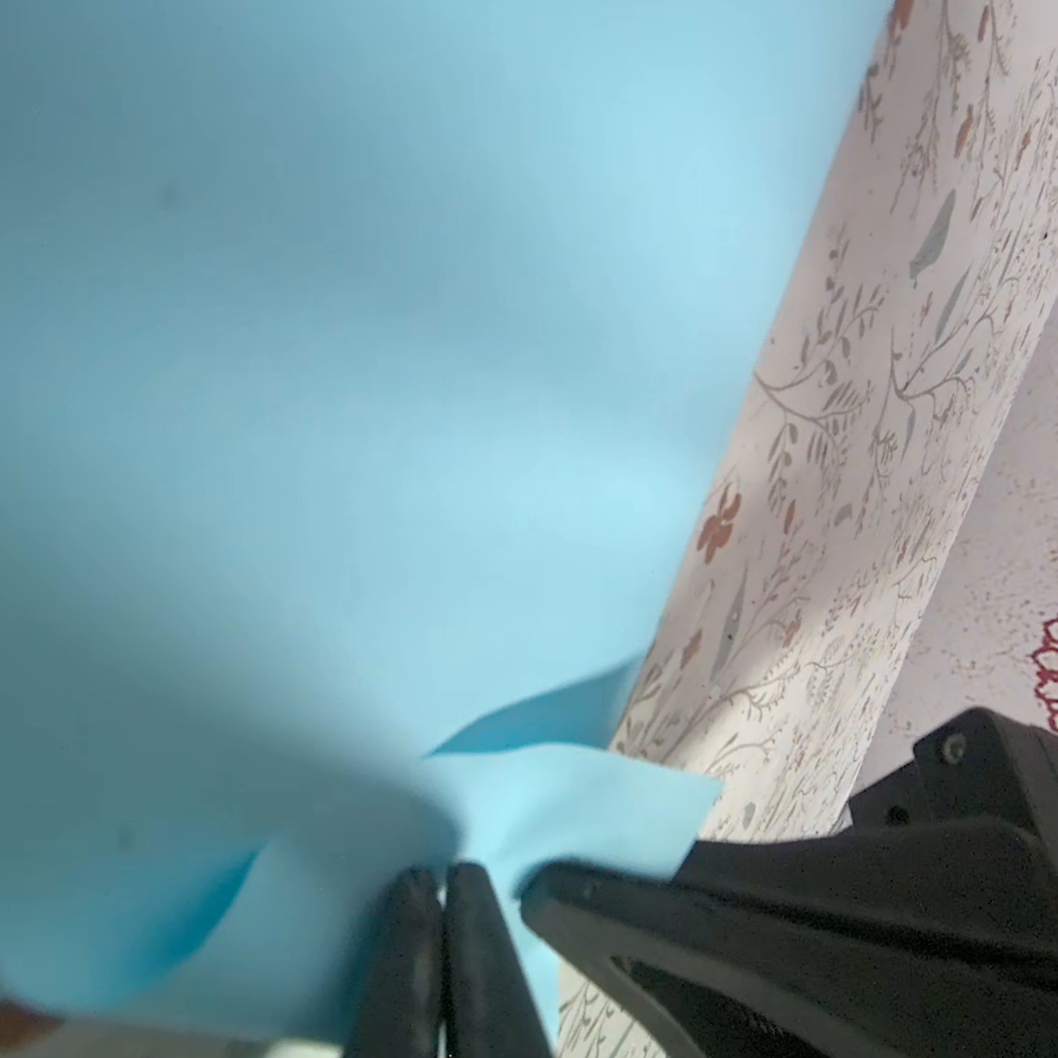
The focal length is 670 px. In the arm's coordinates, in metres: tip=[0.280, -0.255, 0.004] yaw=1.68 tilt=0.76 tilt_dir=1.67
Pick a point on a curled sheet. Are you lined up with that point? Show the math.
Curled sheet: pixel (348, 212)
Spot straight below the gripper: (419, 881)
Offset right in the picture ≈ -0.008 m
Offset up in the picture ≈ 0.084 m
Picture right, in the arm's axes = (cos(yaw), sin(yaw)) = (cos(1.68), sin(1.68)) = (-0.109, 0.994)
Picture up, in the arm's axes = (-sin(yaw), cos(yaw)) = (-0.994, -0.109)
Move = offset right · picture right + offset up · picture up = -0.008 · (-0.109, 0.994) + 0.084 · (-0.994, -0.109) = (-0.083, -0.017) m
Target = tip + move = (0.280, -0.255) + (-0.083, -0.017) = (0.197, -0.272) m
Length of the move = √((-0.083)² + (-0.017)²) = 0.085 m
Lined up (within 0.02 m)? 0.085 ≥ 0.02, so no
